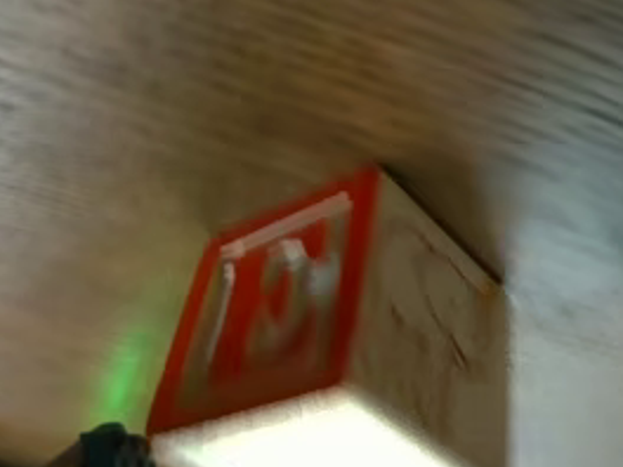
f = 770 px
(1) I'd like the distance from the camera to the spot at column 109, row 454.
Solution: 3.7 inches, roughly.
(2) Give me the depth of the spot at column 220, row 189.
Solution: Roughly 4.1 inches.
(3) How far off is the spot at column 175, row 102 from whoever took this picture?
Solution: Estimated at 3.6 inches.
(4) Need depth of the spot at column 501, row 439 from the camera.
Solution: It's about 3.6 inches away.
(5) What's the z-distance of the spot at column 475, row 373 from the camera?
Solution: Estimated at 3.7 inches.
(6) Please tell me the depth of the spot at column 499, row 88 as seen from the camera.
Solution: I'd estimate 3.2 inches.
